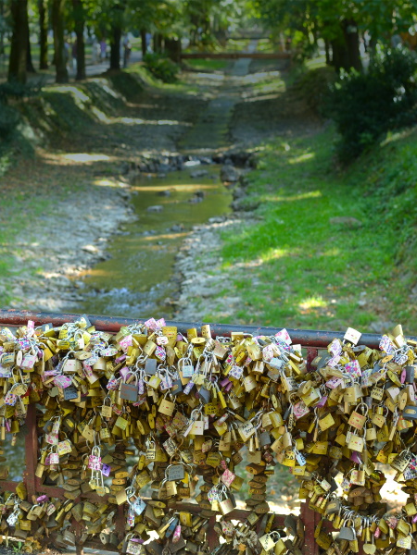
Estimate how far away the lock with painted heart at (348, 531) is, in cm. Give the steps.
Opposite edges: (347, 519), (347, 541)
Actual size ≈ 8.9 cm
Apparent size = 541 − 519 = 22 px
Focal length ≈ 750 px
Depth = focal length × actual size / apparent size = 750 × 8.9 / 22 = 303.4 cm
